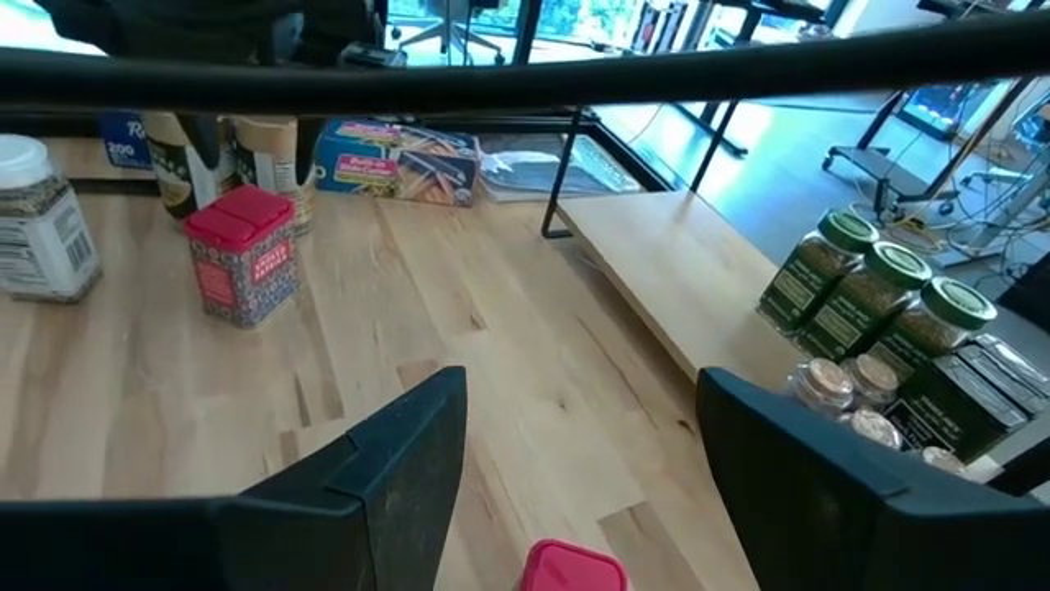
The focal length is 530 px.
Input: If the white-lidded spice jar at column 50, row 256 should be pushed toward the green-lidded jar at column 829, row 251, do the fingers go on its right or left side in the camera image?
Output: Left
Input: With pixel x increasing to the right, is the green-lidded jar at column 829, row 251's x-coordinate minus the image centre's x positive or negative?
Output: Positive
